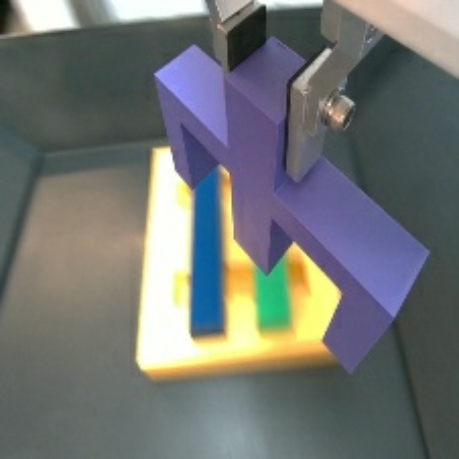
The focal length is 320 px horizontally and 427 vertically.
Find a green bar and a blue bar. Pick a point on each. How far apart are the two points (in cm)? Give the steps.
Green bar: at (273, 303), depth ~ 33.5 cm
Blue bar: at (206, 313), depth ~ 33.3 cm
Gap in the image plane ~ 7.1 cm
Depth gap = 33.5 - 33.3 = 0.2 cm
Distance = sqrt(gap in the image plane**2 + depth gap**2) = sqrt(7.1**2 + 0.2**2) = 7.1 cm
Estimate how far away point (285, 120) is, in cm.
12.2
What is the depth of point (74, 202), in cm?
49.8
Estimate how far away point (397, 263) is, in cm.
13.1
